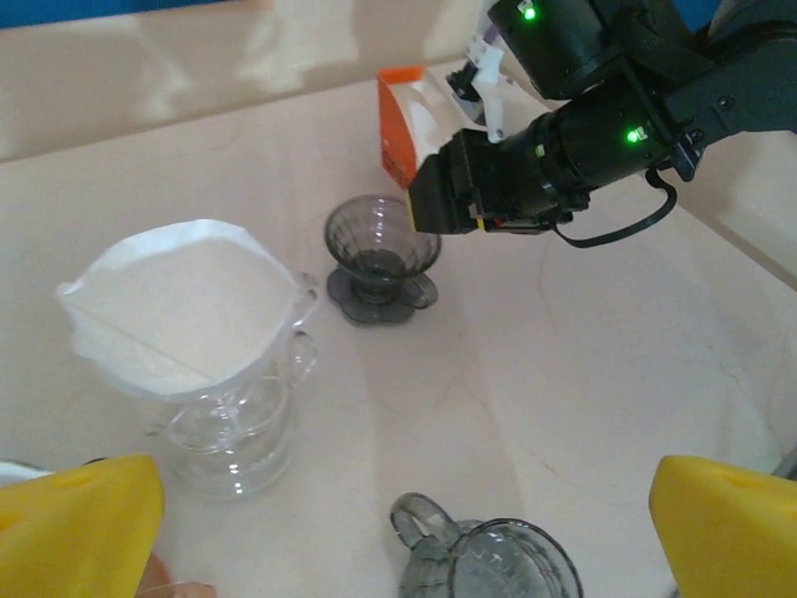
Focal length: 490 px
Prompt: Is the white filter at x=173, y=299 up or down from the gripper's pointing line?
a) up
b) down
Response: b) down

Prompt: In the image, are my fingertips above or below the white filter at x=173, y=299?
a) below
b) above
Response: a) below

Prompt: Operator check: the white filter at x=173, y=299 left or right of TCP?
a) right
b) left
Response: b) left

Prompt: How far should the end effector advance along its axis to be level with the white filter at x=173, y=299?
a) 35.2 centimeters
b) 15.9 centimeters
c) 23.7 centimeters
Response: b) 15.9 centimeters

